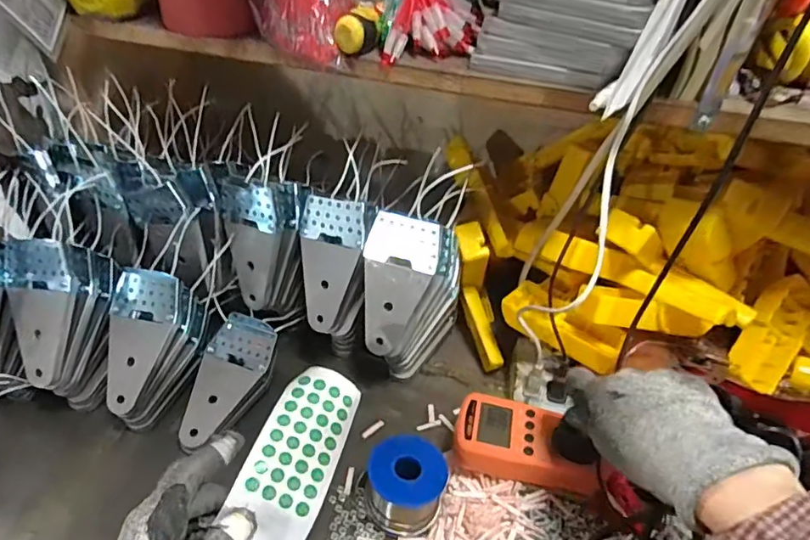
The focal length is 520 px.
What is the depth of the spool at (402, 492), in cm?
45.6
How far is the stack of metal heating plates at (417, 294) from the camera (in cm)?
53.9
